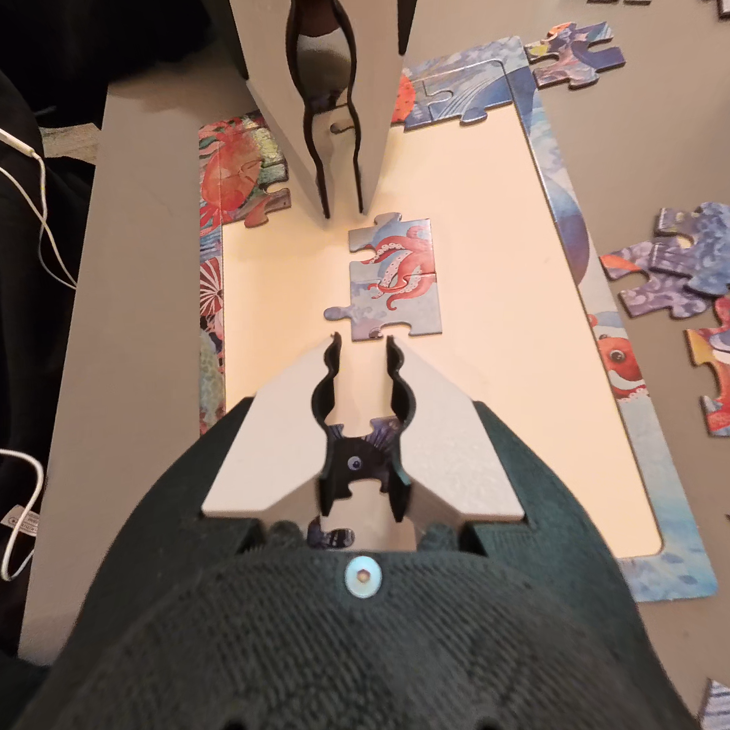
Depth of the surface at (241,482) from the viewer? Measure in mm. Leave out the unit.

69

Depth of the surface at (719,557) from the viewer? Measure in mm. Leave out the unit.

118

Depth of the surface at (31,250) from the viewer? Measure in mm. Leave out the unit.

196

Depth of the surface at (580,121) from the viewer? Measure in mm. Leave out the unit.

171

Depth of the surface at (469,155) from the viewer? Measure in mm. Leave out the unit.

177

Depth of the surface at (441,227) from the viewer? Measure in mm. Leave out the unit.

170

